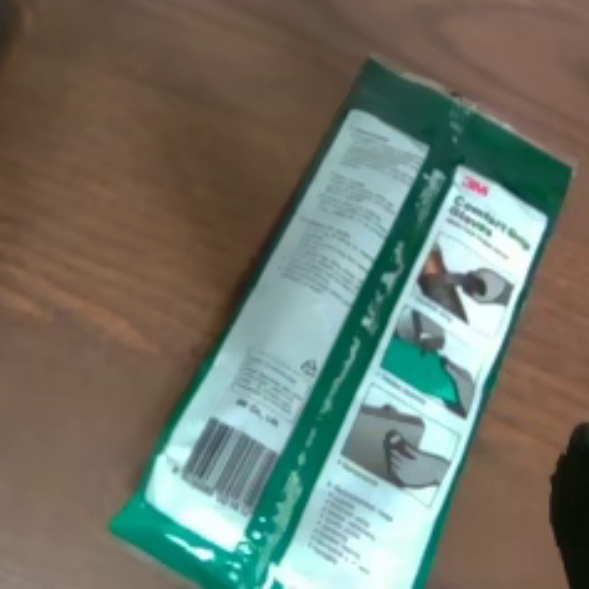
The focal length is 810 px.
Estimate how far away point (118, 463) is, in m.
0.391
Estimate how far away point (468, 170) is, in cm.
46.0
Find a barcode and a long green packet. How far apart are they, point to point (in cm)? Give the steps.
Barcode: pixel (227, 468), depth ≈ 36.3 cm
Long green packet: pixel (289, 503), depth ≈ 36.1 cm
Difference in the image plane ≈ 3.2 cm
Depth difference = 36.3 − 36.1 = 0.2 cm
Distance = √(difference in the image plane² + depth difference²) = √(3.2² + 0.2²) = 3.2 cm
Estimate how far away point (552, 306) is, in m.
0.446
